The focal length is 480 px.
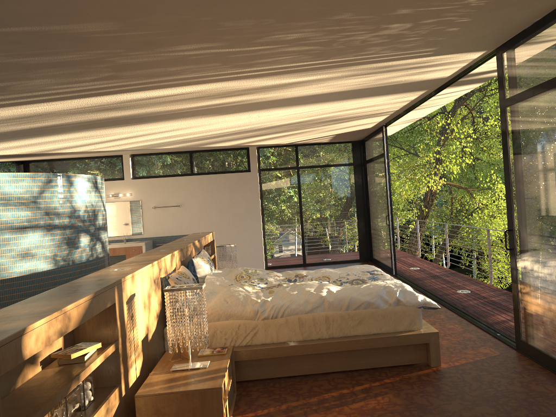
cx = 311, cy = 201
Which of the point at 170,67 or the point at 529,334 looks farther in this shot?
the point at 529,334

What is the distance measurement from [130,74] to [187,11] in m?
0.76

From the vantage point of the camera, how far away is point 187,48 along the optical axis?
2294 mm

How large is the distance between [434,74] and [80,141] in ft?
10.3

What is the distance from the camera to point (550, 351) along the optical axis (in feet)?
11.3

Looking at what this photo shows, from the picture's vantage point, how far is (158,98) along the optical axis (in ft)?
10.1

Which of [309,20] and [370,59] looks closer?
[309,20]

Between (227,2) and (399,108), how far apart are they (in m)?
4.63

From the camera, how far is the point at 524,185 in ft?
12.0

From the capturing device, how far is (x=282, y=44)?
257 cm

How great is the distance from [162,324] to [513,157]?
3015 millimetres

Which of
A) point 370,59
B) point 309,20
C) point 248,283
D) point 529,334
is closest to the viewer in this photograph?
point 309,20

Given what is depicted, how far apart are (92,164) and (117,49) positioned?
8036 mm

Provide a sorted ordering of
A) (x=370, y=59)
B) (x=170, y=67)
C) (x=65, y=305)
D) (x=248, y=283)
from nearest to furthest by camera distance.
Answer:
(x=65, y=305) < (x=170, y=67) < (x=370, y=59) < (x=248, y=283)

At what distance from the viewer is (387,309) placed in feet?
12.4

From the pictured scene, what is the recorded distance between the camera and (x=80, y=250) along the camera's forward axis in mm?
4329

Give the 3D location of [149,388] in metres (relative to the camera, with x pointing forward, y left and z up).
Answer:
(2.73, 0.92, -1.06)

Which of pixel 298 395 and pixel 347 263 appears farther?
pixel 347 263

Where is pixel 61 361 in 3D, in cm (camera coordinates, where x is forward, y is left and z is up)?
(231, 120, -77)

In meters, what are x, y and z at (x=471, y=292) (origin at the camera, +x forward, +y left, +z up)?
(6.18, -2.06, -1.18)

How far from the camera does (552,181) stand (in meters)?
3.28

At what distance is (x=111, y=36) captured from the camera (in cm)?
196

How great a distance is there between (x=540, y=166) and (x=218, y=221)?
277 inches
